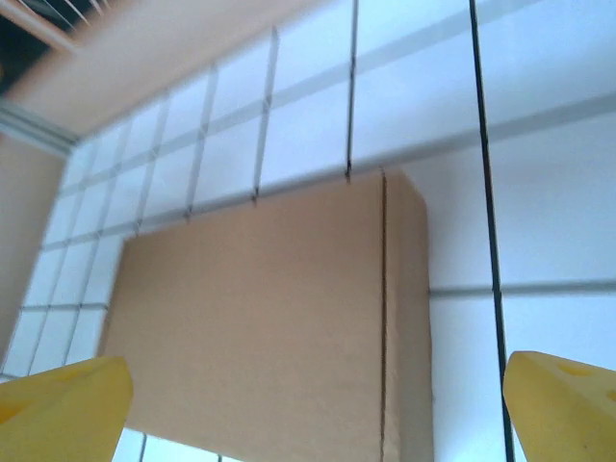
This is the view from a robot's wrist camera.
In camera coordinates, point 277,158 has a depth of 35.0 cm.
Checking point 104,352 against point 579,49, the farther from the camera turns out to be point 104,352.
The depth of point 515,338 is 19.7 cm.
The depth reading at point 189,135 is 46.2 cm.
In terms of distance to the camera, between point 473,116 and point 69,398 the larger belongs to point 473,116.
